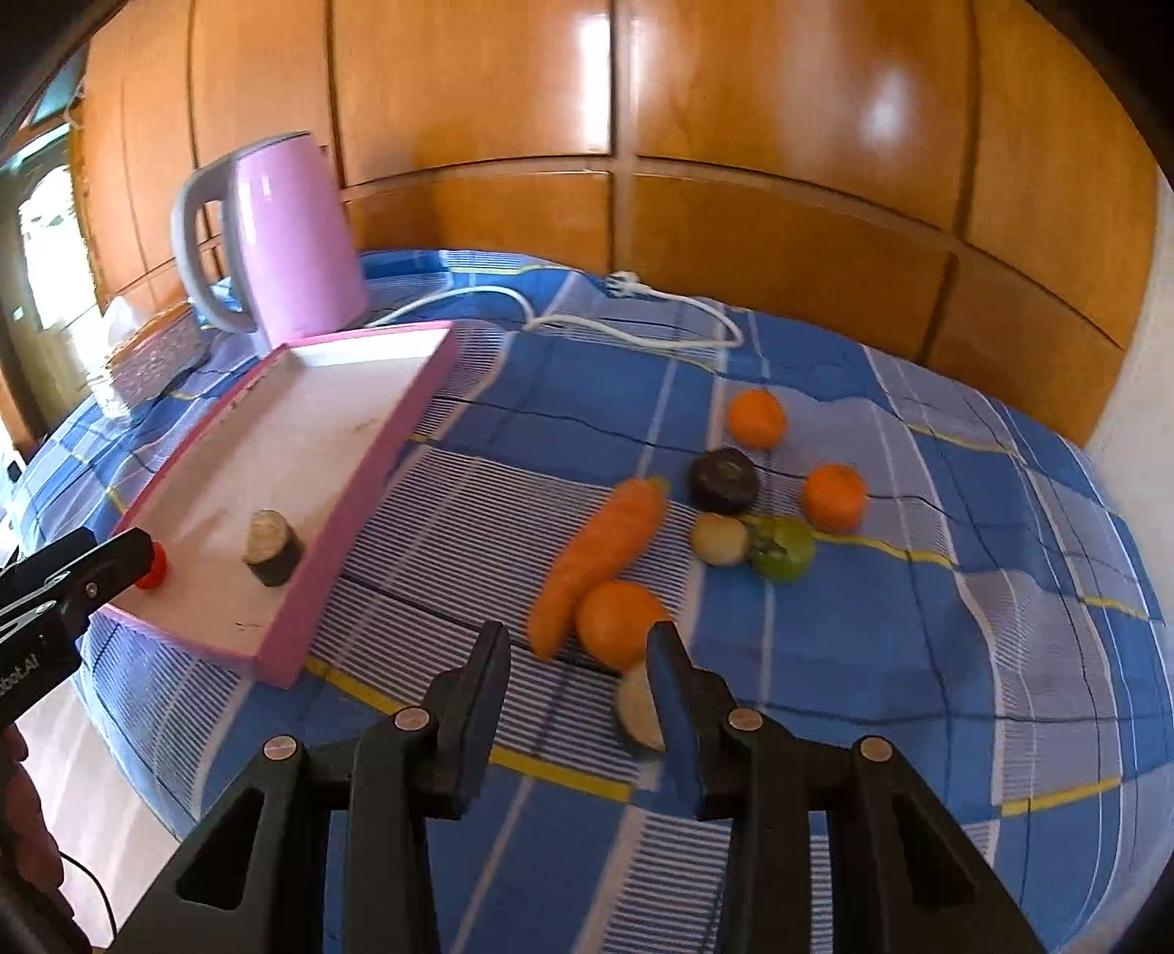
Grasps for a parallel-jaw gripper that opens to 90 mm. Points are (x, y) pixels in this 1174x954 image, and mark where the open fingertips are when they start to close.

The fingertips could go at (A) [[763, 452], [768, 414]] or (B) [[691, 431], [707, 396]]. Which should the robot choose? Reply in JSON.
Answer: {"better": "A", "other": "misses"}

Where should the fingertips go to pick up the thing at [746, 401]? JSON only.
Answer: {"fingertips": [[726, 396], [790, 467]]}

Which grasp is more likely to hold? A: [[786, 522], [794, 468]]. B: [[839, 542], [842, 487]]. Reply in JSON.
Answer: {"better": "B", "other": "slips"}

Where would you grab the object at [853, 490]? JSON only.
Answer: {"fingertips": [[782, 487], [874, 525]]}

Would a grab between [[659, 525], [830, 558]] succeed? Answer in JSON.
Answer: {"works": false, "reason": "blocked"}

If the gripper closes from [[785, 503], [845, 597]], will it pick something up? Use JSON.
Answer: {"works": false, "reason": "slips"}

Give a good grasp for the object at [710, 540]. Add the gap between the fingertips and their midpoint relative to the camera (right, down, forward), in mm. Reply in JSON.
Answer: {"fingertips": [[747, 590], [749, 521]], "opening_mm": 43, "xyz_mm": [80, 20, 200]}

